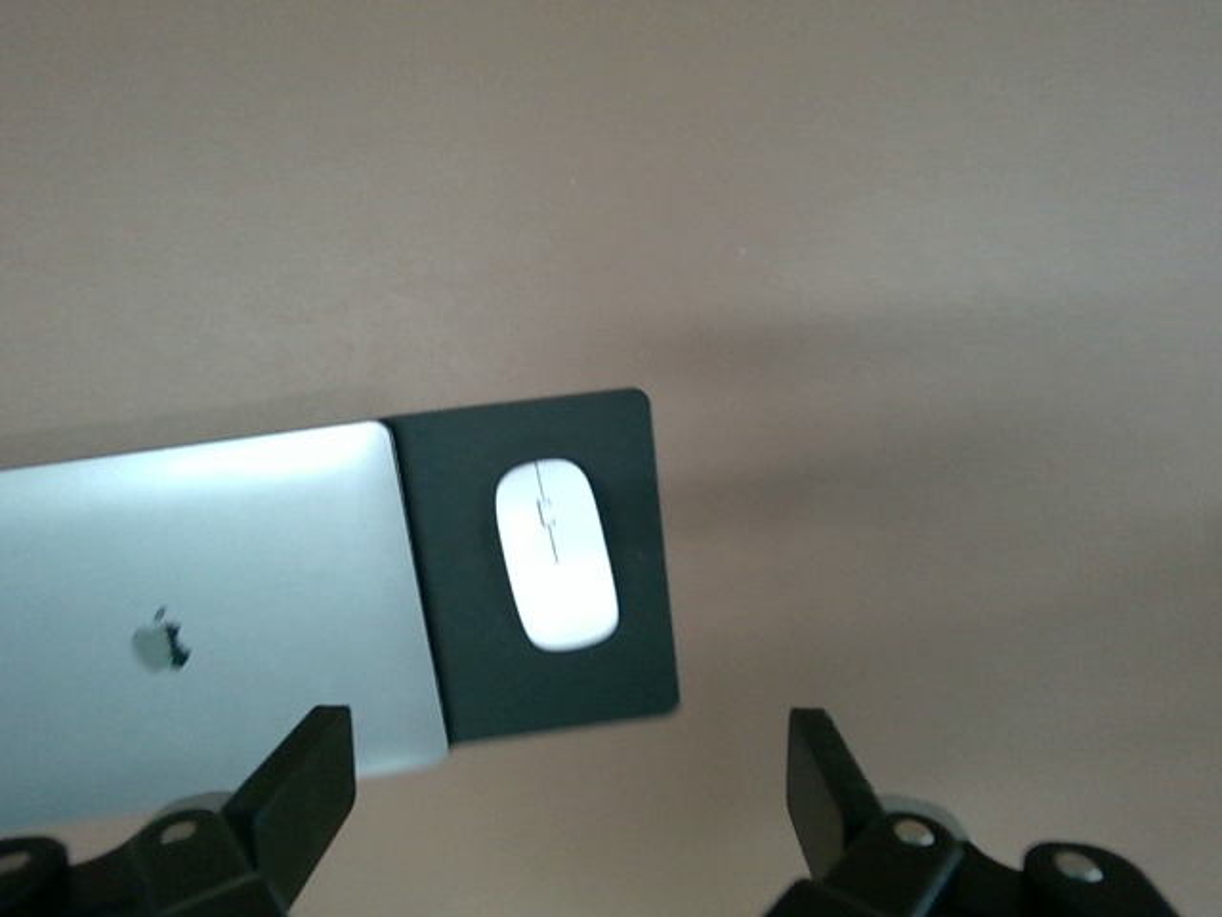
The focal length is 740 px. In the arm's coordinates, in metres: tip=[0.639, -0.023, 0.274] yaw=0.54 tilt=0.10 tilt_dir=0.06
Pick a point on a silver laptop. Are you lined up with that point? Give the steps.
Silver laptop: pixel (197, 593)
Where the gripper would land: (559, 515)
Offset right in the image ≈ -0.207 m
Offset up in the image ≈ -0.039 m
Image right, in the arm's axes = (cos(yaw), sin(yaw)) = (cos(0.54), sin(0.54)) = (0.858, 0.514)
Image up, in the arm's axes = (-sin(yaw), cos(yaw)) = (-0.514, 0.858)
Move = offset right × image right + offset up × image up = -0.207 × (0.858, 0.514) + (-0.039) × (-0.514, 0.858) = (-0.158, -0.140) m
Target = tip + move = (0.639, -0.023) + (-0.158, -0.140) = (0.481, -0.163) m
Length of the move = √((-0.158)² + (-0.140)²) = 0.211 m
Lined up (within 0.02 m)? 0.211 ≥ 0.02, so no
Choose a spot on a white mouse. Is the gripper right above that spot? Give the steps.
White mouse: pixel (548, 524)
Where the gripper would land: (559, 515)
Offset right in the image ≈ -0.007 m
Offset up in the image ≈ -0.005 m
Image right, in the arm's axes = (cos(yaw), sin(yaw)) = (cos(0.54), sin(0.54)) = (0.858, 0.514)
Image up, in the arm's axes = (-sin(yaw), cos(yaw)) = (-0.514, 0.858)
Move = offset right × image right + offset up × image up = -0.007 × (0.858, 0.514) + (-0.005) × (-0.514, 0.858) = (-0.003, -0.008) m
Target = tip + move = (0.639, -0.023) + (-0.003, -0.008) = (0.636, -0.031) m
Length of the move = √((-0.003)² + (-0.008)²) = 0.009 m
Lined up (within 0.02 m)? 0.009 < 0.02, so yes
